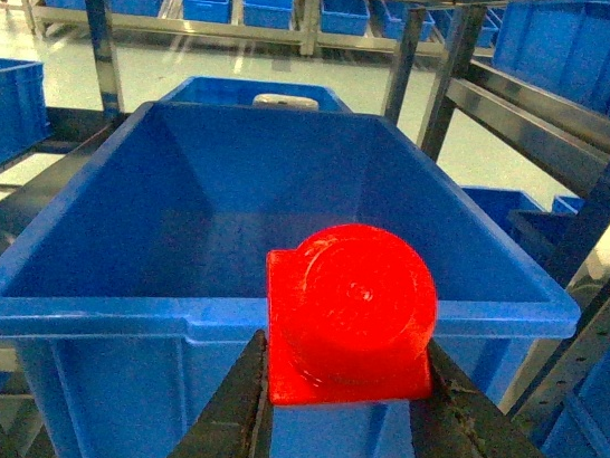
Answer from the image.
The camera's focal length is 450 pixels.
point-to-point distance pixel x=341, y=238–the red block at x=349, y=315: 0.6 inches.
point-to-point distance pixel x=520, y=352–pixel x=558, y=87: 29.7 inches.
point-to-point distance pixel x=203, y=288–pixel x=140, y=126: 8.3 inches.
point-to-point distance pixel x=529, y=288–pixel x=372, y=200: 15.1 inches.
closer to camera (pixel x=341, y=238 vs pixel x=558, y=87): Pixel x=341, y=238.
pixel x=520, y=352 depth (from camera): 11.2 inches.
distant one of pixel x=203, y=288, the red block at x=349, y=315: Pixel x=203, y=288.
pixel x=529, y=288 distance from lens: 11.7 inches.
